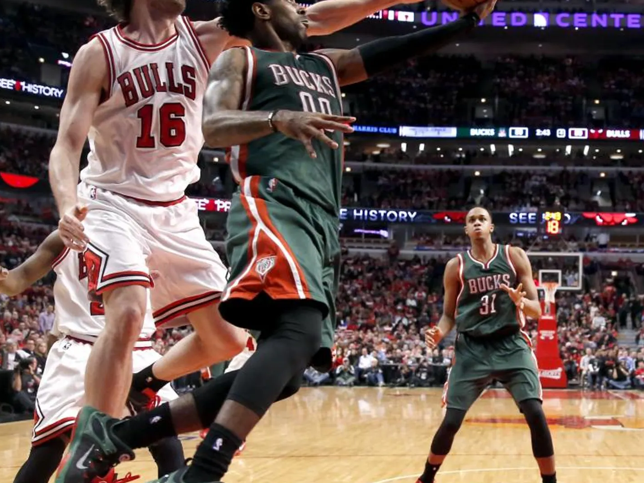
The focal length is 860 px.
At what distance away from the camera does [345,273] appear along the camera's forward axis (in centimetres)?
3739

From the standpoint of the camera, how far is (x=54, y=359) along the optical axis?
4230mm

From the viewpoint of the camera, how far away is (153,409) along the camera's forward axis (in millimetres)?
3101

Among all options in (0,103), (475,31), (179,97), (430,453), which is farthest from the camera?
(475,31)

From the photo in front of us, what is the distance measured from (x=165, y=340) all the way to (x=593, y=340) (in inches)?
548

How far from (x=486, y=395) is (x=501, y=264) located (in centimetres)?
1547

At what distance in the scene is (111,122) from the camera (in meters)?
4.15

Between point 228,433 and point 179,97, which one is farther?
point 179,97

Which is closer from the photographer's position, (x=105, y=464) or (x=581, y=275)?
(x=105, y=464)

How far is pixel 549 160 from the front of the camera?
45.2 meters

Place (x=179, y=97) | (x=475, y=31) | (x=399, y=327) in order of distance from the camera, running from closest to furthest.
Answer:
(x=179, y=97) → (x=399, y=327) → (x=475, y=31)

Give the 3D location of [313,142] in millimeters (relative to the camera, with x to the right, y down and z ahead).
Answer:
(-32, -388, 3393)

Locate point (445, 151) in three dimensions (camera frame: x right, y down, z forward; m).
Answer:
(6.58, -4.80, 45.75)

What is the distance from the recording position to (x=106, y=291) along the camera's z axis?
3.71 meters

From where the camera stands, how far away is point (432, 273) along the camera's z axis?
37.9 metres

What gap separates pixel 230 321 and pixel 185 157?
137cm

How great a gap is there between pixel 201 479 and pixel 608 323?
3180cm

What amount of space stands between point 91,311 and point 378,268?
33901 millimetres

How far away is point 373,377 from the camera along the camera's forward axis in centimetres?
2569

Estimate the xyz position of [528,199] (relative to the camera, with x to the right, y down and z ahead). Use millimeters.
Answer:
(9999, -2039, 41692)

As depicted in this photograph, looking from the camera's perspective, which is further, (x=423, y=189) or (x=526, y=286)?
(x=423, y=189)

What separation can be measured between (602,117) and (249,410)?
4519 centimetres

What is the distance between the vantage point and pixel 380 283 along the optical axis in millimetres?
36792
